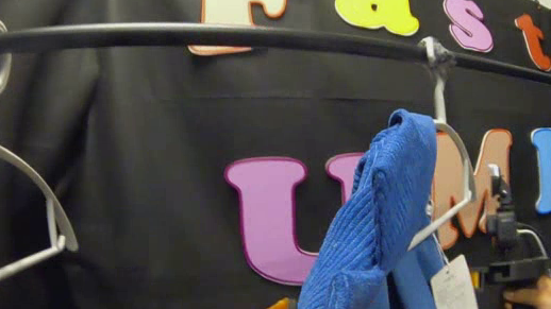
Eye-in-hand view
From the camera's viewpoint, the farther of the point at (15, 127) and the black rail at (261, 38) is the point at (15, 127).
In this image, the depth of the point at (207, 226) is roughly five hundred seventy-one millimetres.
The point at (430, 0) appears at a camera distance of seven hundred seventy-three millimetres.
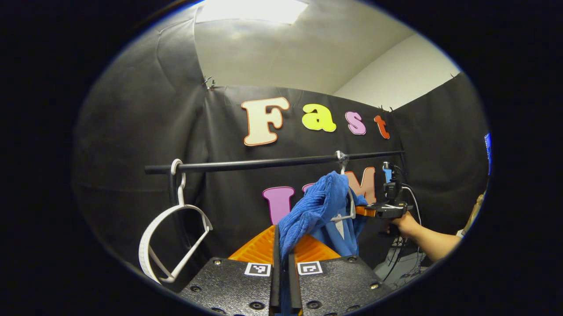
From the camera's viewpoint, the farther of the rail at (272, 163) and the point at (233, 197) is the point at (233, 197).
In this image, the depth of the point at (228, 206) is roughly five hundred thirty-six millimetres.
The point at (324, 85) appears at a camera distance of one thousand eight hundred forty-two millimetres.
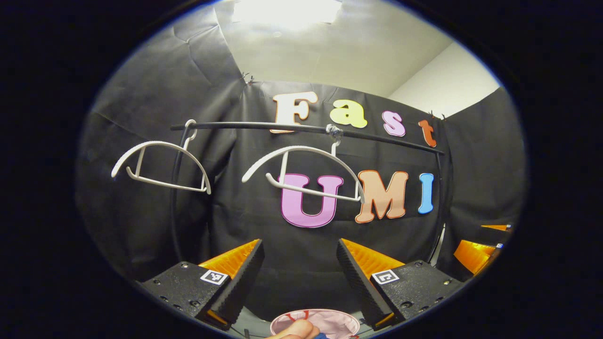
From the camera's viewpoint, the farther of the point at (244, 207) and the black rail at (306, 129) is the point at (244, 207).
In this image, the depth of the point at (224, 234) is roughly five hundred sixty-nine millimetres.
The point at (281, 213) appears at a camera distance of six hundred forty-two millimetres.
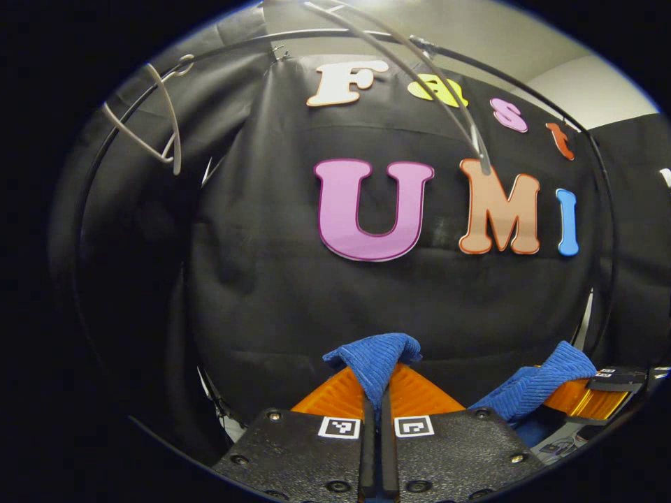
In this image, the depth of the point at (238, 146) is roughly five hundred twenty millimetres.
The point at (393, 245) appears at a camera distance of four hundred ninety-four millimetres.
